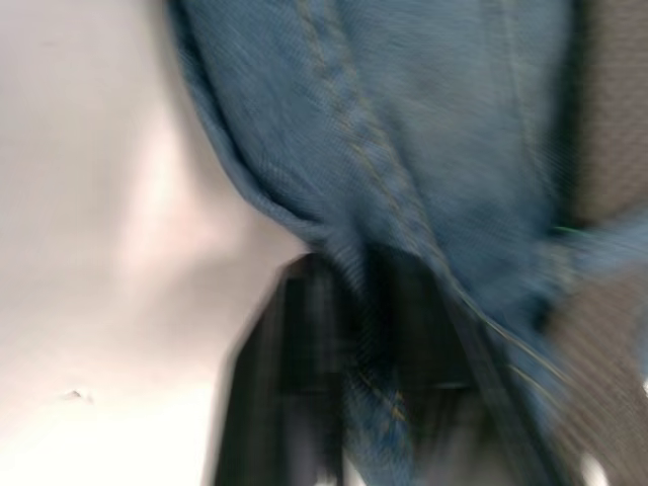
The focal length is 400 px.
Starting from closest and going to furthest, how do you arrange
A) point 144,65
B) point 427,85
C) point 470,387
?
point 470,387 < point 144,65 < point 427,85

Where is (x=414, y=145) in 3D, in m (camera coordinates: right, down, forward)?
(0.025, -0.025, 0.106)

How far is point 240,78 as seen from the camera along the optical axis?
0.267 ft

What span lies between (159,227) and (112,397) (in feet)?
0.137

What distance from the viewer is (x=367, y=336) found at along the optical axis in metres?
0.085

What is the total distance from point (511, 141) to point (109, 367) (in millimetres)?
125

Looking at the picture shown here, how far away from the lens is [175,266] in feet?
0.300

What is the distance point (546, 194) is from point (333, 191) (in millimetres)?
71

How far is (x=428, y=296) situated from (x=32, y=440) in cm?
9.2

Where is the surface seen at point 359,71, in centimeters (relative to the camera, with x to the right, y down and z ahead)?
(0.9, -4.0, 9.5)

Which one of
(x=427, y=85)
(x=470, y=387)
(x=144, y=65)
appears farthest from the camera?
(x=427, y=85)

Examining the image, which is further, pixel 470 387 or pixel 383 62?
pixel 383 62

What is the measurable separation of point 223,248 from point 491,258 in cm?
7.5

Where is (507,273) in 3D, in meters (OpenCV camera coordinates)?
(0.054, 0.010, 0.115)

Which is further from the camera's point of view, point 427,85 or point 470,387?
point 427,85

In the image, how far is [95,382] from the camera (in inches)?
3.57

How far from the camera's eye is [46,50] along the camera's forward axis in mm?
75

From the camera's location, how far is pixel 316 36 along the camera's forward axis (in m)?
0.085

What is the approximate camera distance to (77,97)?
0.078 m

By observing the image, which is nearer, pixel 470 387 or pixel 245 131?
pixel 470 387

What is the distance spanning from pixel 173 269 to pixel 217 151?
0.029 m

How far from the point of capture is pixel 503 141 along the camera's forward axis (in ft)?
0.392

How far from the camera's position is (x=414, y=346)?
6.5 centimetres
